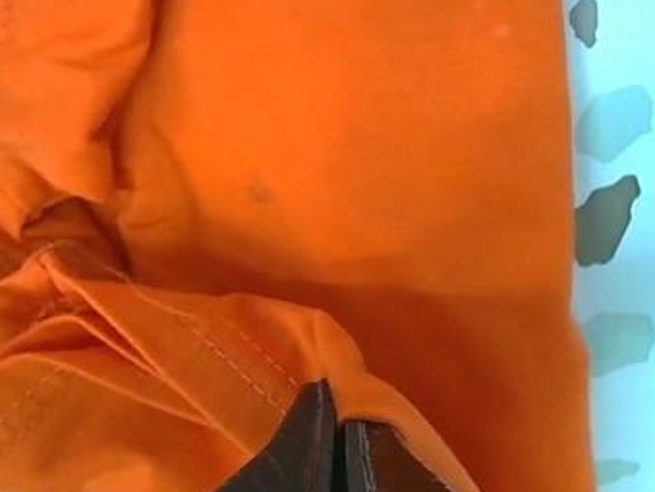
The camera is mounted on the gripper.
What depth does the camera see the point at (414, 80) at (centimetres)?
Approximately 14.6 centimetres.
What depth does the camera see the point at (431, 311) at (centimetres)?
Approximately 16.1 centimetres.
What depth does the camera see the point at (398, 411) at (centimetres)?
Approximately 12.9 centimetres.
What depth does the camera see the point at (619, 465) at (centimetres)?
Approximately 17.1 centimetres.
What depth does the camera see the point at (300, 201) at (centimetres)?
Approximately 16.3 centimetres.
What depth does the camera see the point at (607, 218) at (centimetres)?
Approximately 15.1 centimetres.
